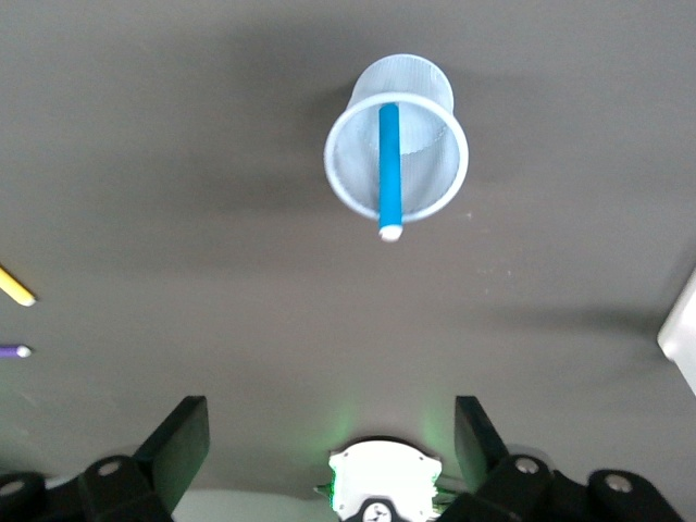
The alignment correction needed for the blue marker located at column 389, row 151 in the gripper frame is 39 millimetres right and 120 millimetres up.
